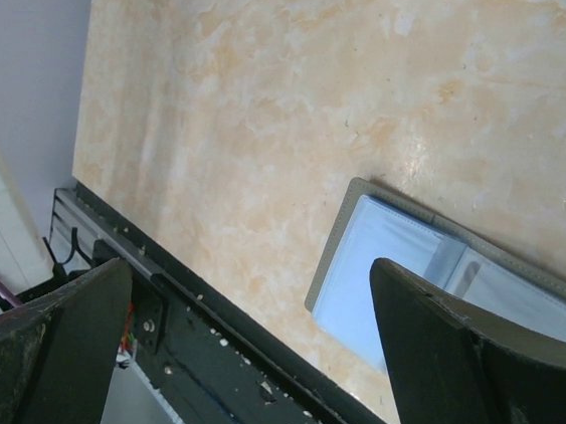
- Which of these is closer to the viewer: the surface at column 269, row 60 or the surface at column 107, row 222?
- The surface at column 269, row 60 is nearer the lens.
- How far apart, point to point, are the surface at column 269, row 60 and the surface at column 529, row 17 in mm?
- I get 192 mm.
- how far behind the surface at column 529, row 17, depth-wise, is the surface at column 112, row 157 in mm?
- Around 354 mm, I think.
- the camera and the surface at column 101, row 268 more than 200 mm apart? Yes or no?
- No.
